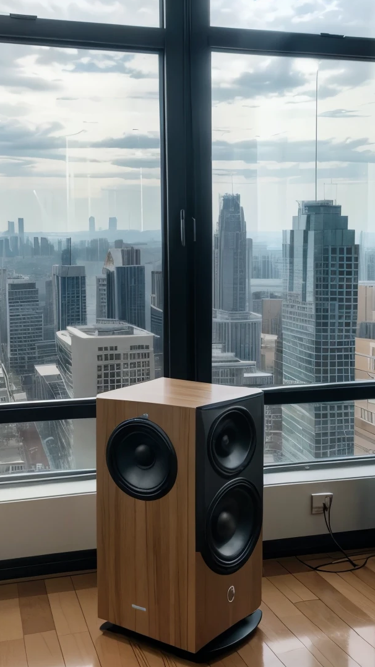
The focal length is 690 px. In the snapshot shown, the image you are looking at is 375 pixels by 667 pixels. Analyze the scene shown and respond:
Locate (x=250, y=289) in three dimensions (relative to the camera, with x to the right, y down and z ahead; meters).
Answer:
(0.27, -0.19, 3.00)

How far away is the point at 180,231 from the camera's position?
113 inches

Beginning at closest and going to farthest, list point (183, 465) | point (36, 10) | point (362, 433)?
point (183, 465), point (36, 10), point (362, 433)

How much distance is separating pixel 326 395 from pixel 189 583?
128 centimetres

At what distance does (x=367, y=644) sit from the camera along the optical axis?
2.28 meters

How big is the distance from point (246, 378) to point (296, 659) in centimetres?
118

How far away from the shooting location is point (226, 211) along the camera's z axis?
2928 mm

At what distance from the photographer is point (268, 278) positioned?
302 cm

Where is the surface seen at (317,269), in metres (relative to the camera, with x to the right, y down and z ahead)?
(0.58, -0.29, 3.08)

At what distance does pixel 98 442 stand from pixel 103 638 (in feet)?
2.14

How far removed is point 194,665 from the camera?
2155 millimetres

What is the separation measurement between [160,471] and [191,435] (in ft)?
0.61

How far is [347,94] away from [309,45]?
11.1 inches

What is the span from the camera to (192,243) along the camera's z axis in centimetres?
288

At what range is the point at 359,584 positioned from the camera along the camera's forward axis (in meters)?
2.72

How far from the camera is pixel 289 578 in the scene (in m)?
2.78

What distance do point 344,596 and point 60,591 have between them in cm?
107

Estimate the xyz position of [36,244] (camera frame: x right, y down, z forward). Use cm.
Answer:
(-60, -35, 275)

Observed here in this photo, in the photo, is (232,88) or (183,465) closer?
(183,465)

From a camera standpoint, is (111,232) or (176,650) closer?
(176,650)

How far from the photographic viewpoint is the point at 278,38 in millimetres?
2884

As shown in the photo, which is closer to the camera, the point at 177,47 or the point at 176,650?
the point at 176,650

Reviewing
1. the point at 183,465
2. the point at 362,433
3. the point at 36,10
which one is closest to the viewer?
the point at 183,465
